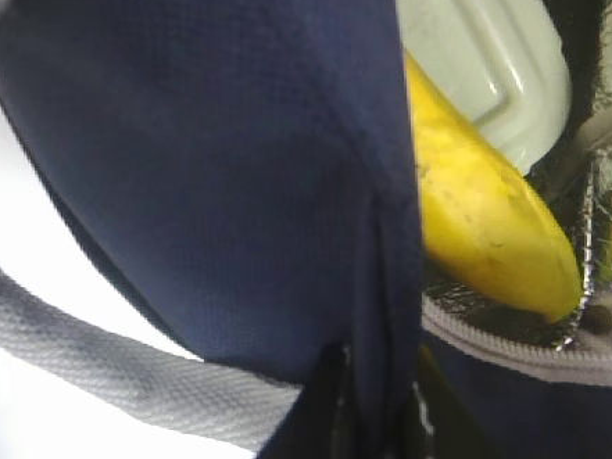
Point 81,425 appears at a camera distance of 33.1 cm.
Point 458,230 is at a depth of 16.2 cm.
Point 411,358 has a depth from the camera of 10.5 cm.
The distance between the lens and point 294,52 is 10.6 cm.
The estimated depth of point 530,15 from the camera is 17.1 cm.
Point 357,167 is at a depth of 10.9 cm.
